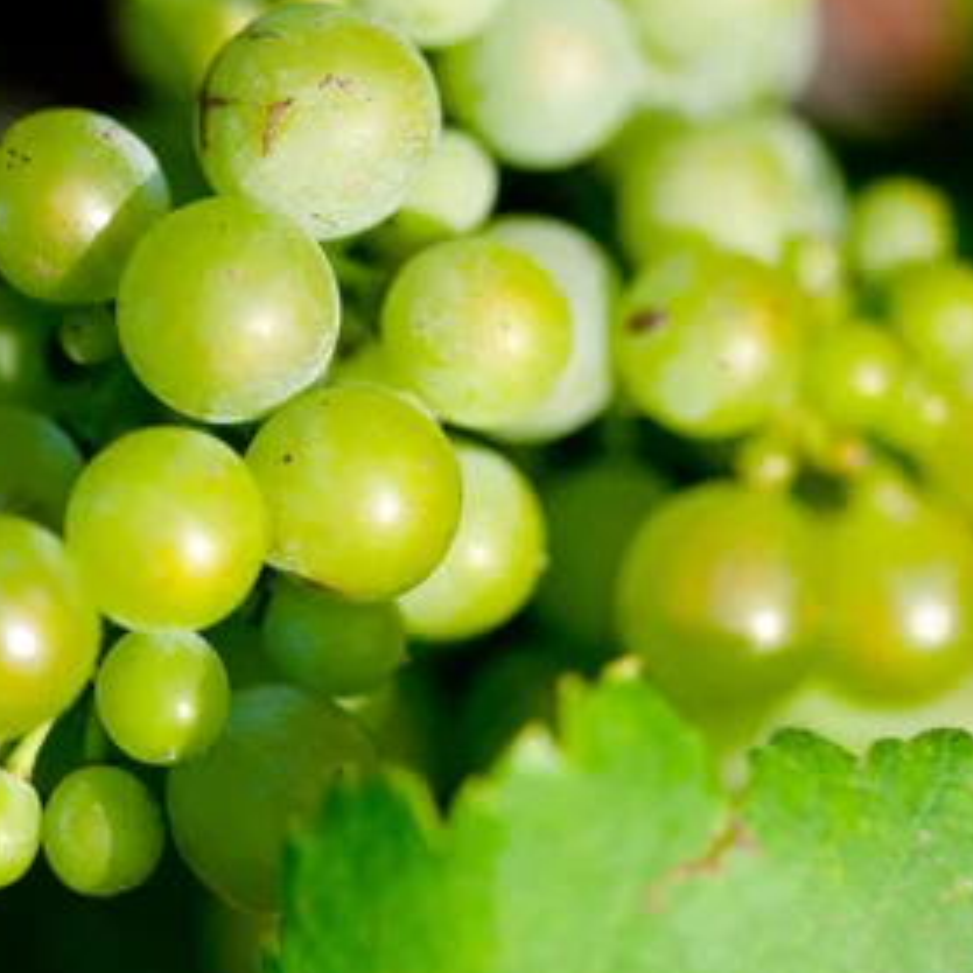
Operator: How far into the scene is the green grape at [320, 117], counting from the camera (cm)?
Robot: 18.7 centimeters.
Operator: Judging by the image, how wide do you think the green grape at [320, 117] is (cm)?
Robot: 1.4 centimeters.
